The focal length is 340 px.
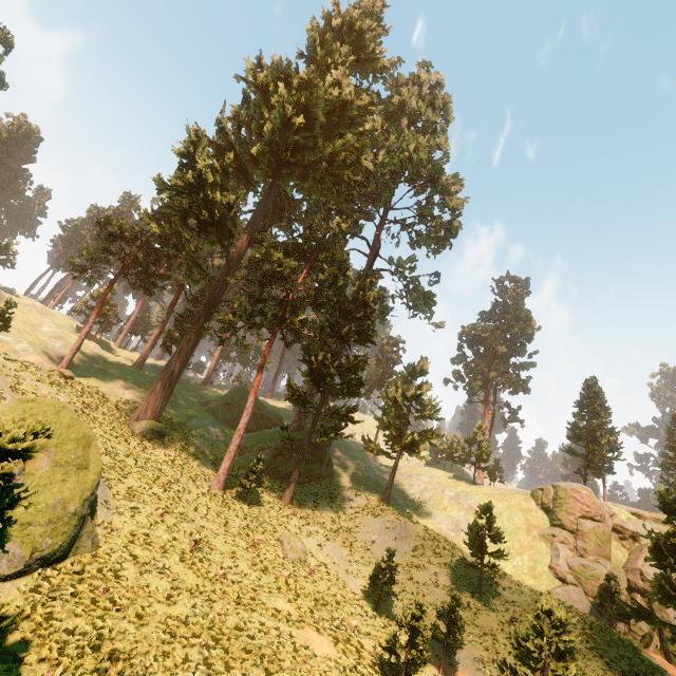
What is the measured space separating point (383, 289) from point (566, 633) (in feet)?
121

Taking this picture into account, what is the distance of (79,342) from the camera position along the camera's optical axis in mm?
32312

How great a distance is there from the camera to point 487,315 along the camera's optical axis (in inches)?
2827

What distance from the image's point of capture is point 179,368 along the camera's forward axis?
3078cm

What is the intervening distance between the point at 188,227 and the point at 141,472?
21.8 m

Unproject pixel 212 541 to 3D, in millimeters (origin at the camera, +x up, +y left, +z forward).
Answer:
(-11016, 6781, 18312)

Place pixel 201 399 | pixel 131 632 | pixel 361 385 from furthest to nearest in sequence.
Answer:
pixel 201 399
pixel 361 385
pixel 131 632

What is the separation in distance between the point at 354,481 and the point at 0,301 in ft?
149

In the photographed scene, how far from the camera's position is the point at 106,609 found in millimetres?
11047

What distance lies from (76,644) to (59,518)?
3.99 metres

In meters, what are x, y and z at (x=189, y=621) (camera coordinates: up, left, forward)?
(-10.22, 5.35, 12.18)

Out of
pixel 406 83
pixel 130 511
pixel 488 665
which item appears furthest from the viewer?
pixel 406 83

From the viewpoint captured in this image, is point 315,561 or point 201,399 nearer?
point 315,561

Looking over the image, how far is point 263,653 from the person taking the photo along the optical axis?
12195 millimetres

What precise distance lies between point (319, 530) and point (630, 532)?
3225 cm

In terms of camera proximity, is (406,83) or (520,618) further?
(406,83)

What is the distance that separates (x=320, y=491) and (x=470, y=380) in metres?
40.5

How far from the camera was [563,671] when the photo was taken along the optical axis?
40.1 feet

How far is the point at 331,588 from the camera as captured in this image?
19344 millimetres

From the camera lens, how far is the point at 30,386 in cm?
2052

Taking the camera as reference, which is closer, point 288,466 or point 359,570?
point 359,570

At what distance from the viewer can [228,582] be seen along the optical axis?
15453 mm

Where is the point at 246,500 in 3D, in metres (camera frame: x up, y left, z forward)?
(-12.66, 7.13, 26.39)
